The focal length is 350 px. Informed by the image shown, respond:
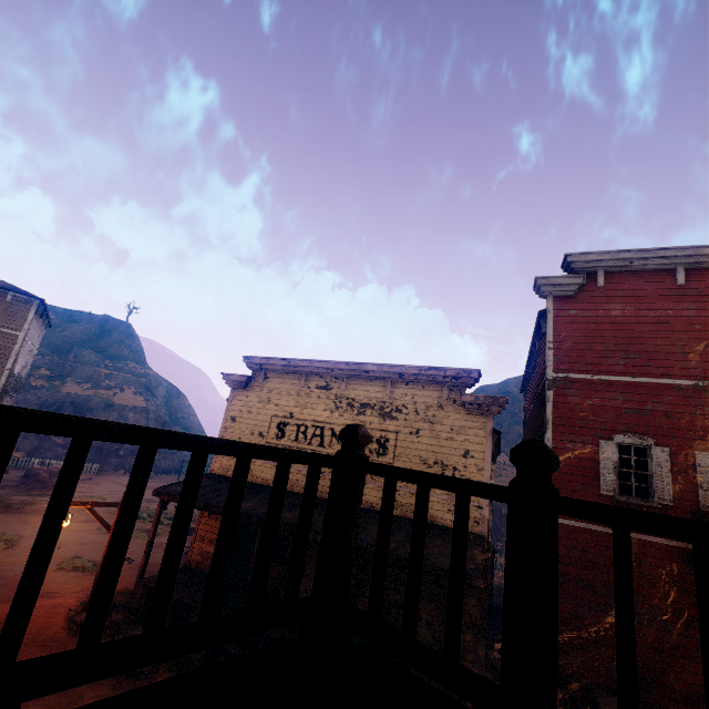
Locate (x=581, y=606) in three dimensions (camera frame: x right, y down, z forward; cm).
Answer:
(558, 621, 873)

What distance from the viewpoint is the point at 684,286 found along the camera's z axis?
10.0 metres

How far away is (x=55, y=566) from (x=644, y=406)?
2050 cm

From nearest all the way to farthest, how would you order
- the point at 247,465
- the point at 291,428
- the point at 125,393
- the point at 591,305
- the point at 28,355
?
the point at 247,465
the point at 591,305
the point at 291,428
the point at 28,355
the point at 125,393

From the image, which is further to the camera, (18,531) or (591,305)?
(18,531)

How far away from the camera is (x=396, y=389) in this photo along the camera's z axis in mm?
12078

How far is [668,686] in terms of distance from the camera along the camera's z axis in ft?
25.6

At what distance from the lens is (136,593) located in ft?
36.4

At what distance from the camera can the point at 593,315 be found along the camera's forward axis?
10672mm

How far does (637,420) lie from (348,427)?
10679 millimetres

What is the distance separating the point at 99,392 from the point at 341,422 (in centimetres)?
4293

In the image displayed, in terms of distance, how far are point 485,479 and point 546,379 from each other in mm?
3466

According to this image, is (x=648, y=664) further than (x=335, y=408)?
No

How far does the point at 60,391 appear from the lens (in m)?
39.6

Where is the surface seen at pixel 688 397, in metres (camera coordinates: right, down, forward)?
(8.72, 1.11, 9.25)

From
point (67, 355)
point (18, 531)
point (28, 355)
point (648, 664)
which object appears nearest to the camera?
point (648, 664)

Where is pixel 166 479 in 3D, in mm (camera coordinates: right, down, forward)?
(-19632, 13030, 37062)

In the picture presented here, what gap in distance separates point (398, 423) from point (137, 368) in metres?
56.4

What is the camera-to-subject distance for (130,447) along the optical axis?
36.9 metres

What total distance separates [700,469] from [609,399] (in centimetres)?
239

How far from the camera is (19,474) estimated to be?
90.3 feet

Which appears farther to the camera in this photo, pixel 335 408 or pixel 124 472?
pixel 124 472

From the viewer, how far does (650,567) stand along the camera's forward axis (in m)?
8.51
